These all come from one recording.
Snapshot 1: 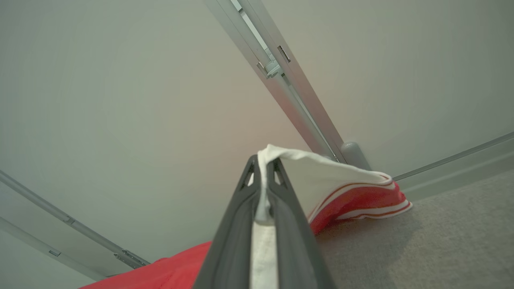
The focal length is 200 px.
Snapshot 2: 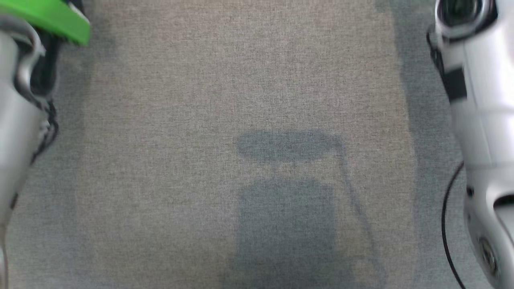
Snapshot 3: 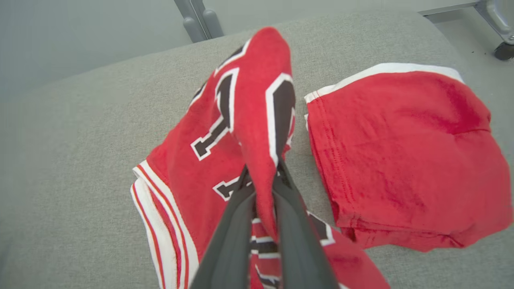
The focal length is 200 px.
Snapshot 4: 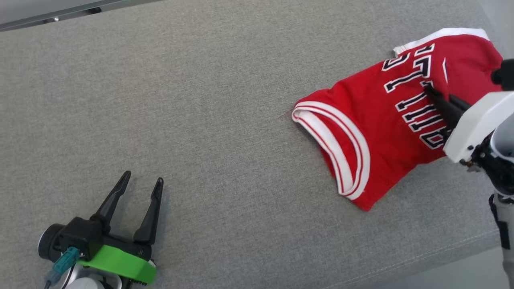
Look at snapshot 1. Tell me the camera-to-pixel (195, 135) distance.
It's about 42.5 centimeters away.

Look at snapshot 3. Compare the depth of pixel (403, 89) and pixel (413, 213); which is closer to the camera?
It's pixel (413, 213).

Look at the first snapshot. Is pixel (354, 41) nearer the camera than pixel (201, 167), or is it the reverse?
Pixel (354, 41) sits closer.

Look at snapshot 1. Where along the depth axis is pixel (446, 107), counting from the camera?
32.8 centimeters from the camera.

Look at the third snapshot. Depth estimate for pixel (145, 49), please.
I'd estimate 62.0 centimeters.

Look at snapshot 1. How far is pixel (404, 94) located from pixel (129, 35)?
Just about 48.3 centimeters.

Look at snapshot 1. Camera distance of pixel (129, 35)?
33.0 centimeters from the camera.

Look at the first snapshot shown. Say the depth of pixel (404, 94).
Around 32.8 centimeters.

